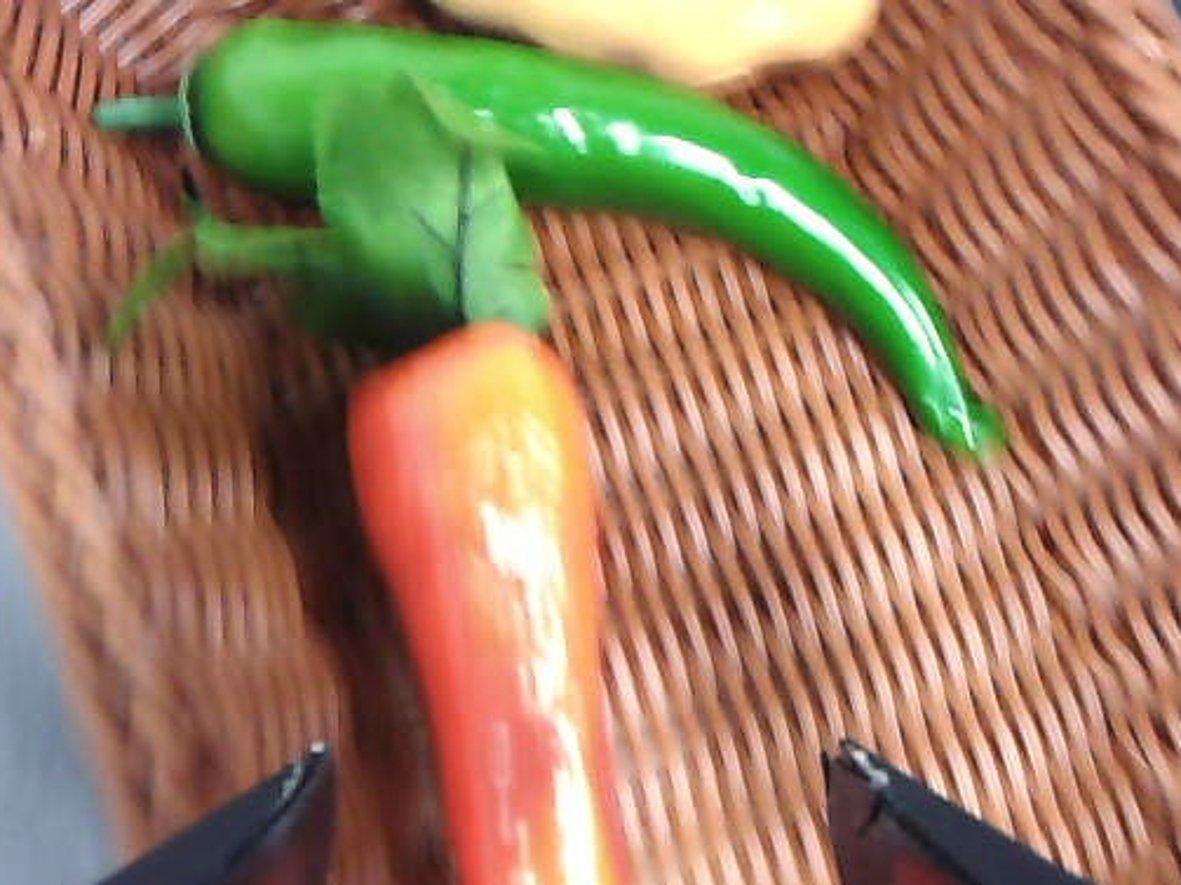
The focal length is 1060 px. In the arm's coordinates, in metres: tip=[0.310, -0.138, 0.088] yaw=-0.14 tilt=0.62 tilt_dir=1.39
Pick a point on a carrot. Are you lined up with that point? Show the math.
Carrot: at (498, 681)
Where the gripper would land, going straight down: (578, 796)
Gap right in the image ≈ -0.013 m
Gap up in the image ≈ 0.017 m
Image right, in the arm's axes = (cos(yaw), sin(yaw)) = (cos(-0.14), sin(-0.14)) = (0.990, -0.140)
Image up, in the arm's axes = (-sin(yaw), cos(yaw)) = (0.140, 0.990)
Move = gap right × image right + gap up × image up = -0.013 × (0.990, -0.140) + 0.017 × (0.140, 0.990) = (-0.010, 0.019) m
Target = tip + move = (0.310, -0.138) + (-0.010, 0.019) = (0.300, -0.119) m
Length of the move = √((-0.010)² + 0.019²) = 0.021 m
Lined up (within 0.02 m)? 0.021 ≥ 0.02, so no
